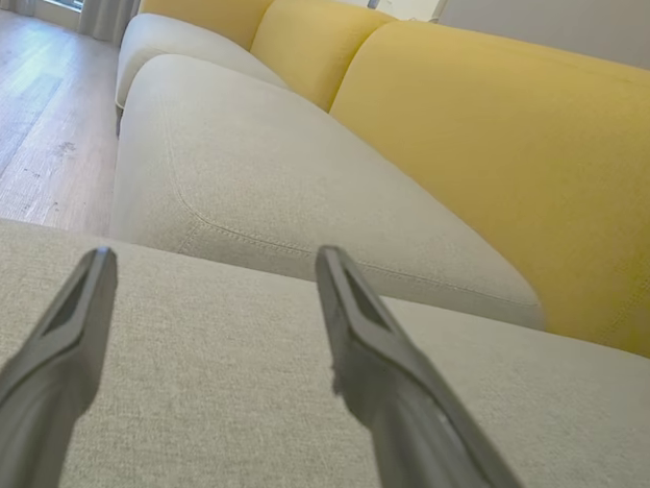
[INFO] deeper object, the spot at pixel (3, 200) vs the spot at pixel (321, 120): the spot at pixel (321, 120)
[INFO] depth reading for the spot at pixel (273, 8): 97.2 inches
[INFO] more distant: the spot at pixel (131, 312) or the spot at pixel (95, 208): the spot at pixel (95, 208)
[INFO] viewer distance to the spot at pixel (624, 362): 23.4 inches
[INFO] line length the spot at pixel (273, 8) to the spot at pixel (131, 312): 98.8 inches
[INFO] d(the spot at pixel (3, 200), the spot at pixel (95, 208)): 8.5 inches
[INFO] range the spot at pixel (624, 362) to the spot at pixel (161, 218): 20.1 inches
